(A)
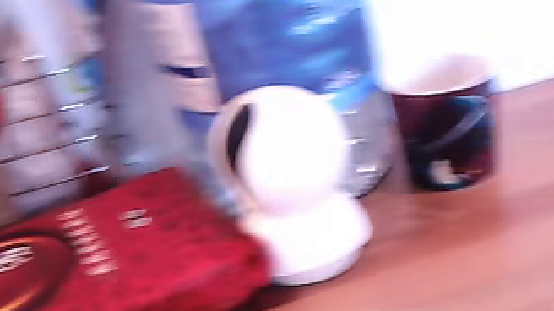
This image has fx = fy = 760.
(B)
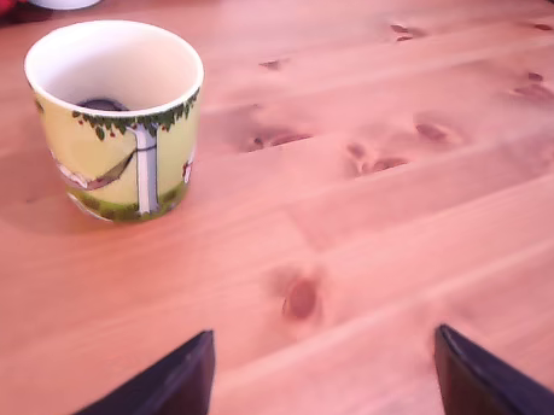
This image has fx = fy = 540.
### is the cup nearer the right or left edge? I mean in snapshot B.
Left

